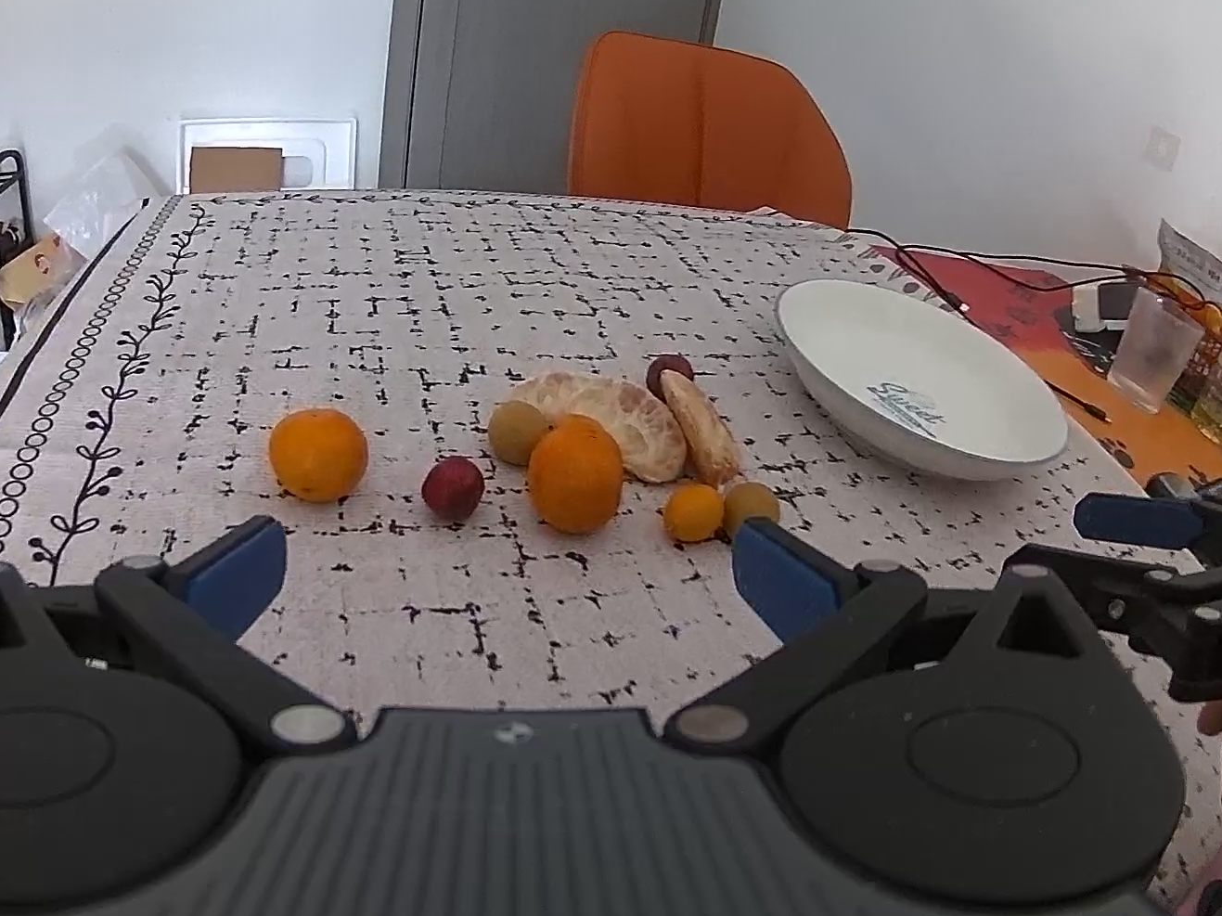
If you stretched a string from the small dark red fruit near [454, 483] straight to the white bowl near [897, 369], how long would it be?
~0.322m
Does the white bowl near [897, 369] or the orange near [315, 449] sit farther from the camera?
the white bowl
Can the hand, opened 0.035m, get around the small dark red fruit near [454, 483]? True or false?
true
What's the z-distance of the small dark red fruit near [454, 483] from the camera?
~0.255m
